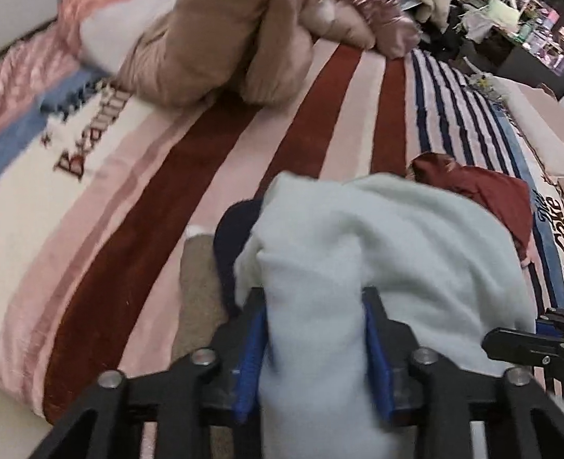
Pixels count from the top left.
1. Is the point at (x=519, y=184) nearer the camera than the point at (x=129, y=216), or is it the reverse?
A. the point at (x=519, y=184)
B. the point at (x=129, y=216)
B.
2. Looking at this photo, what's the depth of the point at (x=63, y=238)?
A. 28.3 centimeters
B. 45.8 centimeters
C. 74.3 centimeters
A.
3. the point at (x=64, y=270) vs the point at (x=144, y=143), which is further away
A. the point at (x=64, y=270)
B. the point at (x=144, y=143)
B.
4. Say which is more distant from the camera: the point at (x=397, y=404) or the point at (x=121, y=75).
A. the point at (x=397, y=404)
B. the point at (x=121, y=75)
B.
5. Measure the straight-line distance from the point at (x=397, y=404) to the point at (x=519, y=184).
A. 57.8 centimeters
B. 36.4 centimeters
A.
